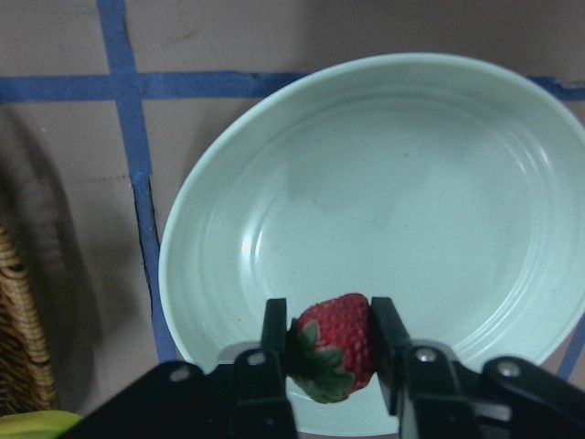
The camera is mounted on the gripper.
Q: Where along the depth axis is the plump red strawberry, counting from the camera in millimetres?
A: 131 mm
